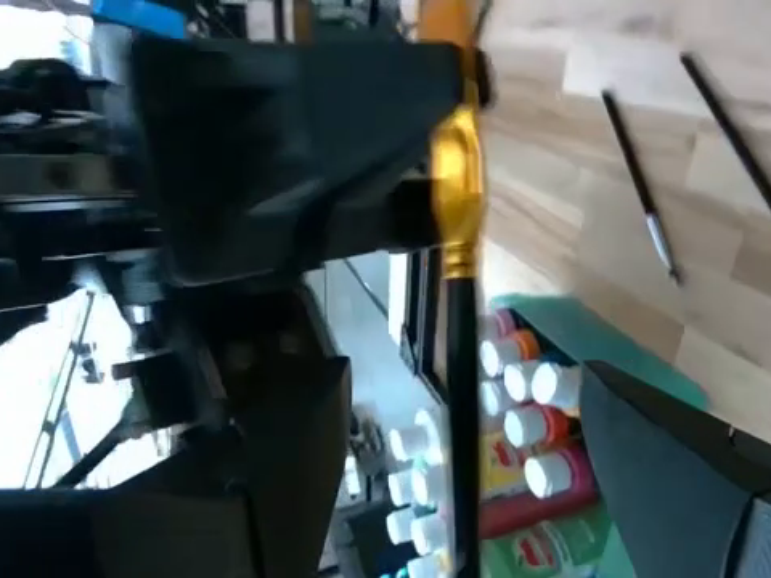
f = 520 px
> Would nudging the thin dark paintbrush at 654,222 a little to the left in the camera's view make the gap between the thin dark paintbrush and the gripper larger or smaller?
Smaller.
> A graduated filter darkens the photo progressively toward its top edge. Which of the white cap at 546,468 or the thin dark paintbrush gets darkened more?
The thin dark paintbrush.
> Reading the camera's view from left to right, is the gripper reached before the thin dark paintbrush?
Yes.
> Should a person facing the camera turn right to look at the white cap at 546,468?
No.
